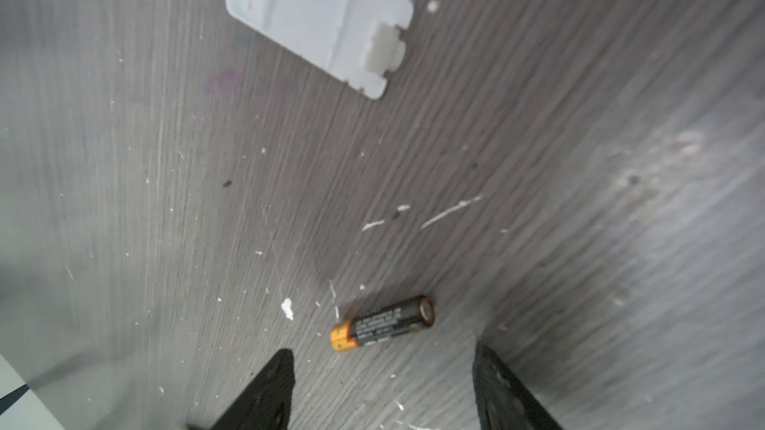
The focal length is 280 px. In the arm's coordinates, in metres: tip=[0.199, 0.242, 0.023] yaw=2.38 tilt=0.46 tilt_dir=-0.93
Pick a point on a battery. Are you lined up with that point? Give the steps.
Battery: pixel (408, 317)
Where the gripper would land: (392, 344)
Offset right in the image ≈ 0.005 m
Offset up in the image ≈ 0.013 m
Image right, in the arm's axes = (cos(yaw), sin(yaw)) = (cos(2.38), sin(2.38)) = (-0.724, 0.690)
Image up, in the arm's axes = (-sin(yaw), cos(yaw)) = (-0.690, -0.724)
Move = offset right × image right + offset up × image up = 0.005 × (-0.724, 0.690) + 0.013 × (-0.690, -0.724) = (-0.013, -0.006) m
Target = tip + move = (0.199, 0.242) + (-0.013, -0.006) = (0.186, 0.236) m
Length of the move = √((-0.013)² + (-0.006)²) = 0.014 m
Lined up (within 0.02 m)? 0.014 < 0.02, so yes
